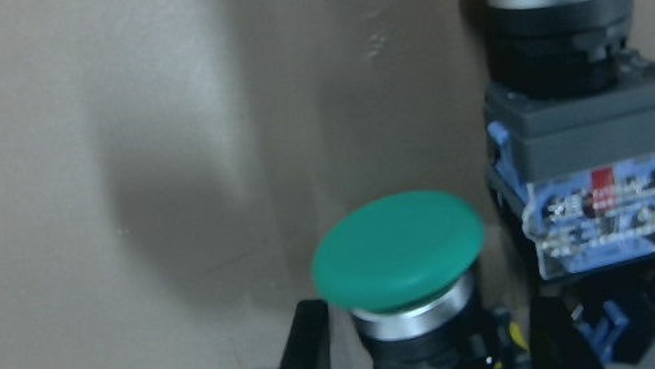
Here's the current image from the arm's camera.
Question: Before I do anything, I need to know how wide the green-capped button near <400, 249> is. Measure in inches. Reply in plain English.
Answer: From the image, the width of the green-capped button near <400, 249> is estimated at 1.5 in.

